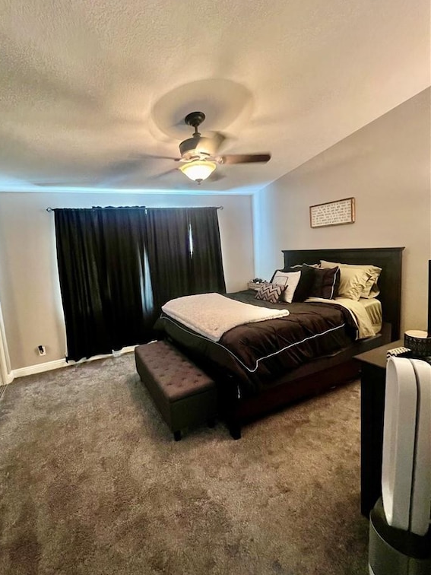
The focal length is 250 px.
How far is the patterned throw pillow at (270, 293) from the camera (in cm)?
316.0
